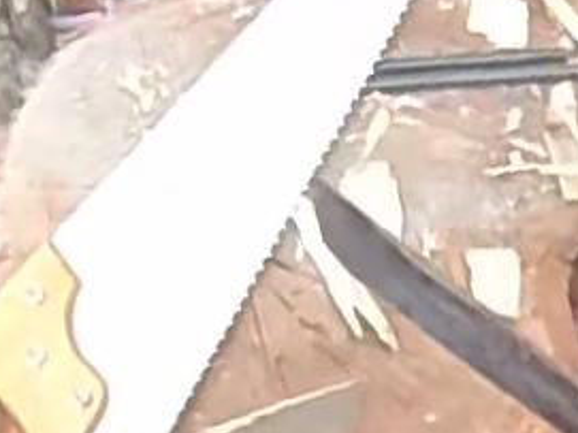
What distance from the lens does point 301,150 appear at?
77.9 centimetres

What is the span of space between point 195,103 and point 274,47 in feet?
0.178

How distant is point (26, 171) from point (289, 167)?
0.474ft

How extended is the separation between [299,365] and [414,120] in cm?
15.1

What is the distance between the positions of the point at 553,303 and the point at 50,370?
0.899 ft

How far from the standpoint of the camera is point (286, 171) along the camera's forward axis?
775 millimetres

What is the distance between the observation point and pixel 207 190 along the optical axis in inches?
30.38

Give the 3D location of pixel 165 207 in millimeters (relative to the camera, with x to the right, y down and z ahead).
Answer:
(-67, -5, 769)

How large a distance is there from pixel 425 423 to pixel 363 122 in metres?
0.168

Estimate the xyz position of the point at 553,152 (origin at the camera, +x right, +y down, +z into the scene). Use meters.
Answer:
(0.147, -0.036, 0.795)

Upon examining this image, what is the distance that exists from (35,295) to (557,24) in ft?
1.074

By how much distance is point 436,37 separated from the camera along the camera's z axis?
804 millimetres

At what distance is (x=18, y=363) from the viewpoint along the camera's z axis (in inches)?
29.21

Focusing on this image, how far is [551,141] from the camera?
2.611ft

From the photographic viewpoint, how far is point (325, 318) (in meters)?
0.769

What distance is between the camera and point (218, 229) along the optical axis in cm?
76.8

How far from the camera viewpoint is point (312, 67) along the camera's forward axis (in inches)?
31.11

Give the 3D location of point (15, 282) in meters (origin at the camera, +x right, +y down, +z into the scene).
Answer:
(-0.145, 0.035, 0.756)
